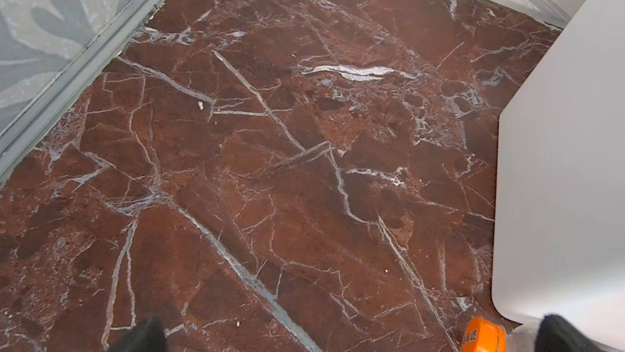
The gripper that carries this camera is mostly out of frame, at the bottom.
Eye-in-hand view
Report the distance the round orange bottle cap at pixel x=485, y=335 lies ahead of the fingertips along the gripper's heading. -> In the gripper's forward direction, the gap from the tips to the round orange bottle cap at pixel x=485, y=335 measures 103 mm.
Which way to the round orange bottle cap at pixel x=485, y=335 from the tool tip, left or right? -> Horizontally, the round orange bottle cap at pixel x=485, y=335 is offset from the gripper to the right.
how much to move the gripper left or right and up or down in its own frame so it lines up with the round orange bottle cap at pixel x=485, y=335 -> In gripper coordinates, pointing the fingers straight at the round orange bottle cap at pixel x=485, y=335 calls for a shift of 92 mm right and 141 mm down.
